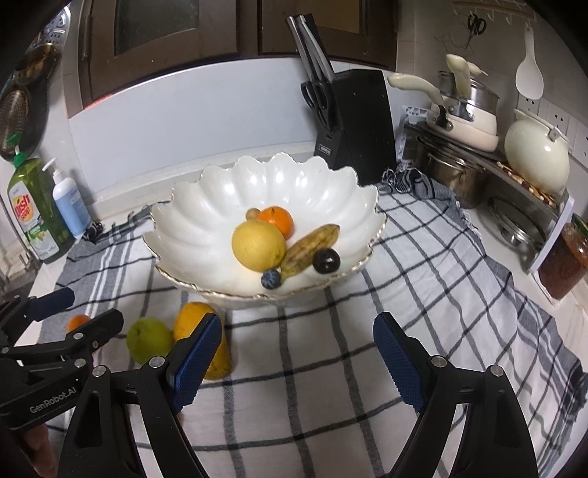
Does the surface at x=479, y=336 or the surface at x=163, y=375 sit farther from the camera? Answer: surface at x=479, y=336
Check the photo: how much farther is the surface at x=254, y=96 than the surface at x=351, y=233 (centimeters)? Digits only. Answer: 6.9
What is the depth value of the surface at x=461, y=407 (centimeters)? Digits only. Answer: 13.3
